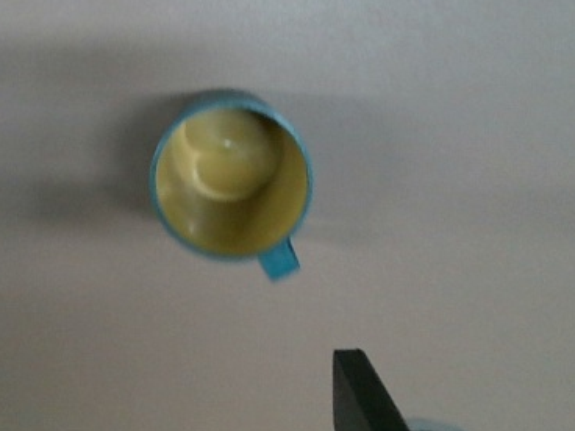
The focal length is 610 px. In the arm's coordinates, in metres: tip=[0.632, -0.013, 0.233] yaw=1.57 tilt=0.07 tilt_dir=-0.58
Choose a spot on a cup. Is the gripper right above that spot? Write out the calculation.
Cup: at (230, 172)
Spot straight below the gripper: (191, 169)
Error right in the picture ≈ 0.025 m
Error up in the picture ≈ -0.002 m
Picture right, in the arm's axes = (cos(yaw), sin(yaw)) = (cos(1.57), sin(1.57)) = (0.001, 1.000)
Picture up, in the arm's axes = (-sin(yaw), cos(yaw)) = (-1.000, 0.001)
Move = error right × picture right + error up × picture up = 0.025 × (0.001, 1.000) + (-0.002) × (-1.000, 0.001) = (0.002, 0.025) m
Goal = tip + move = (0.632, -0.013) + (0.002, 0.025) = (0.634, 0.012) m
Distance to move = √(0.002² + 0.025²) = 0.025 m
Lined up (within 0.02 m)? 0.025 ≥ 0.02, so no
